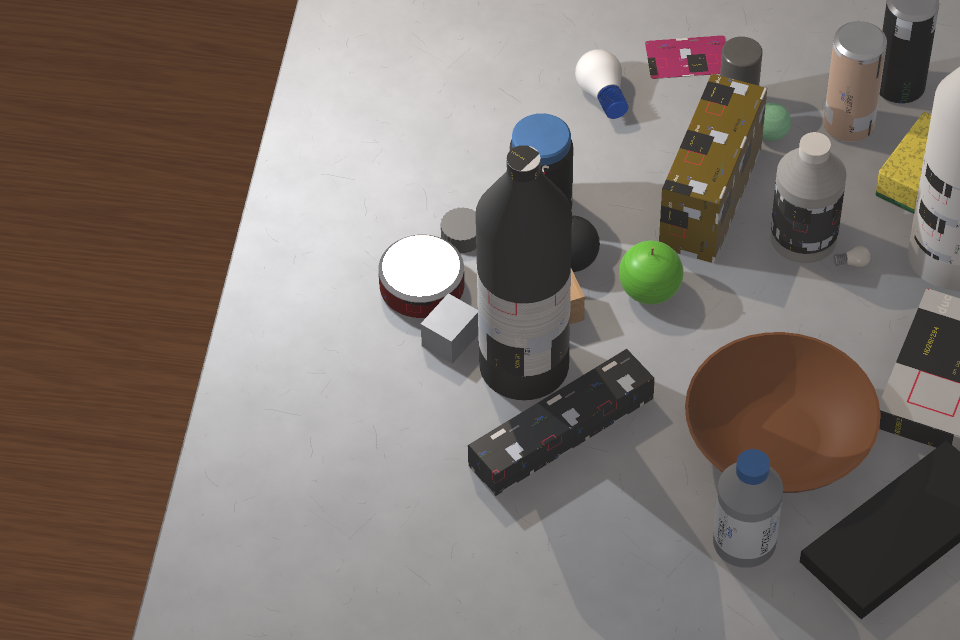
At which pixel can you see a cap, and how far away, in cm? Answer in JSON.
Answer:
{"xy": [460, 229], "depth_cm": 281.5}

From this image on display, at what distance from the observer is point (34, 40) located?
4269 millimetres

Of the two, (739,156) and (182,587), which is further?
(739,156)

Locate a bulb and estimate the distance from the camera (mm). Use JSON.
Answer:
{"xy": [602, 81], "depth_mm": 2907}

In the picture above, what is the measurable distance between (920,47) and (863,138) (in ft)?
0.365

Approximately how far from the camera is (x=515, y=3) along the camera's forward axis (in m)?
3.029

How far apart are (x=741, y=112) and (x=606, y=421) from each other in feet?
1.173

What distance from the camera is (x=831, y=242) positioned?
2.799 metres

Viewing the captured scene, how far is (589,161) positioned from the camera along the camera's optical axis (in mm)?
2893

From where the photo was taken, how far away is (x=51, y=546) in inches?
146.49

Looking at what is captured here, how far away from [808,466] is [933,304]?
0.719 ft

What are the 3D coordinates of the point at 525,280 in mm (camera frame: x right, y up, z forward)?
(42, 36, 2561)

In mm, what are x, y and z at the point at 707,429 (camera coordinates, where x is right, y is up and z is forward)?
(217, -104, 2665)

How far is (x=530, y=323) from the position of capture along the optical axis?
2.614 metres

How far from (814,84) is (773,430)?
451mm

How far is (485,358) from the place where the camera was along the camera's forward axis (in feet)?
8.836

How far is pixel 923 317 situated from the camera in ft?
8.956
